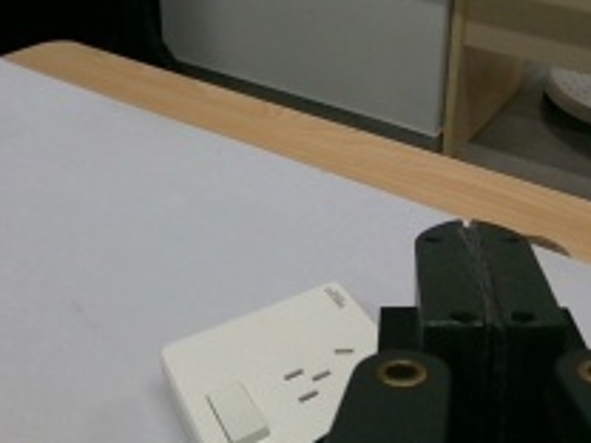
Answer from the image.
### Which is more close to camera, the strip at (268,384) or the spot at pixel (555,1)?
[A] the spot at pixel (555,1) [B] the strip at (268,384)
[B] the strip at (268,384)

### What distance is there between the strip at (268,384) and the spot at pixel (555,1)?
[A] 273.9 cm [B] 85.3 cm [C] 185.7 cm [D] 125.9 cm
[D] 125.9 cm

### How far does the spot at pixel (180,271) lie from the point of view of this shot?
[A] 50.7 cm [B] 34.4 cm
[B] 34.4 cm

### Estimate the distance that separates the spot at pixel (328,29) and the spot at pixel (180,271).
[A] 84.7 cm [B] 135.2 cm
[B] 135.2 cm

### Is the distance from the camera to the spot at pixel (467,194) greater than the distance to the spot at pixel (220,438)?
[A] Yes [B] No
[A] Yes

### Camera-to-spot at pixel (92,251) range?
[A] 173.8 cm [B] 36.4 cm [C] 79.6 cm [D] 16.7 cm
[B] 36.4 cm

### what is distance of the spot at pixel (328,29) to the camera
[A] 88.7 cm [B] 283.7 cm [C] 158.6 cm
[C] 158.6 cm

